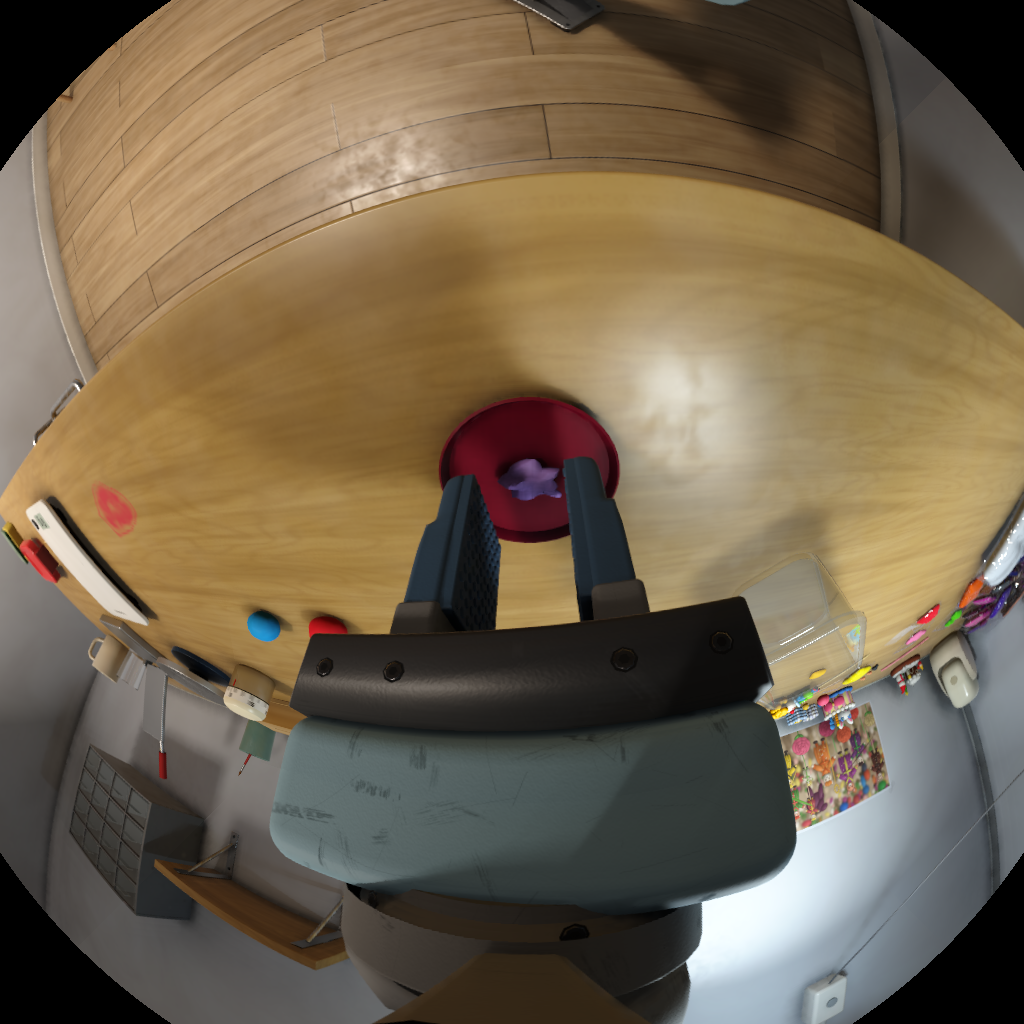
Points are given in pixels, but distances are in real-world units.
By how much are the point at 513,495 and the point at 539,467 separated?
0.058 feet

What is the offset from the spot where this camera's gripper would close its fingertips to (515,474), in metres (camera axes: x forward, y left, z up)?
(0.011, 0.005, 0.013)

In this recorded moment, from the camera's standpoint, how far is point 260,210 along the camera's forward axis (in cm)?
53.8

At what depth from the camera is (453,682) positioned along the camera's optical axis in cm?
6.1

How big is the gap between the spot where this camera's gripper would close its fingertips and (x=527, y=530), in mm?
40

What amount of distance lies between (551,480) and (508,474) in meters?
0.017

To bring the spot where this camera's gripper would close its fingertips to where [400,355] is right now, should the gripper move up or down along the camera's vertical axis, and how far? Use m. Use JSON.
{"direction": "up", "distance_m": 0.053}

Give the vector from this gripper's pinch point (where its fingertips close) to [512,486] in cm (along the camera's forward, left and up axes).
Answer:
(1.0, 0.6, 0.8)

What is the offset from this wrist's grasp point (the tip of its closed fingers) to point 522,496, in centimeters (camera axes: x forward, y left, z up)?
(1.4, 0.2, 0.5)

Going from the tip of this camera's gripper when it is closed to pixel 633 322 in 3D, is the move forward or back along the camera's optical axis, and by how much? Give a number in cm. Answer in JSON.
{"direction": "back", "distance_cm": 2.4}

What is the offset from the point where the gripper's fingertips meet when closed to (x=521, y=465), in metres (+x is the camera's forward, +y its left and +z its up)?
(0.008, 0.002, 0.016)

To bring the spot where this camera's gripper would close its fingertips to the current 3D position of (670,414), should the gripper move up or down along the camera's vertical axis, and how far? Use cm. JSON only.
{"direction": "up", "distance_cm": 3.6}

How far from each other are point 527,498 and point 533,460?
0.052ft

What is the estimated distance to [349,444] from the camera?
0.144m

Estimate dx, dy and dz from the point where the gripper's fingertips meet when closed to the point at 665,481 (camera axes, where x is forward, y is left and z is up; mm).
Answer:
(20, -61, 12)

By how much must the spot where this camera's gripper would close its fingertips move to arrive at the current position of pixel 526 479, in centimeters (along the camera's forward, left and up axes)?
(0.8, 0.1, 1.1)

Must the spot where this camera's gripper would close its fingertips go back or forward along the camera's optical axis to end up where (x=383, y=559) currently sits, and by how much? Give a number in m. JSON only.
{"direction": "forward", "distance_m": 0.062}

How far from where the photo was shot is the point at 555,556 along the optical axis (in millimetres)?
186

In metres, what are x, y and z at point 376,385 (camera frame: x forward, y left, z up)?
(0.126, 0.050, 0.047)

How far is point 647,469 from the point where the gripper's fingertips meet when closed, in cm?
5.6
